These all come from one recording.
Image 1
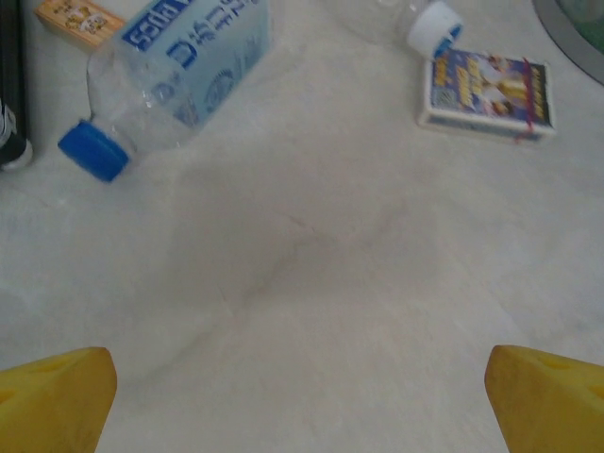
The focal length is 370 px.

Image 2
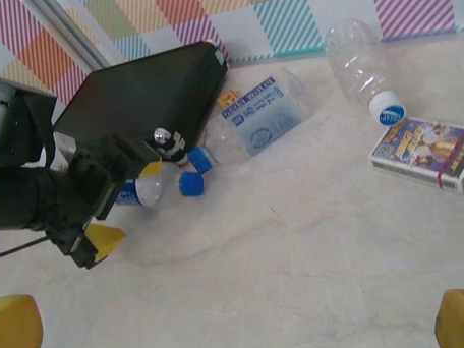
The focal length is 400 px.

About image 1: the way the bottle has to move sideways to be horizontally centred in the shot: right.
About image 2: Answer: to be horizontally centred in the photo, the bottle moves left.
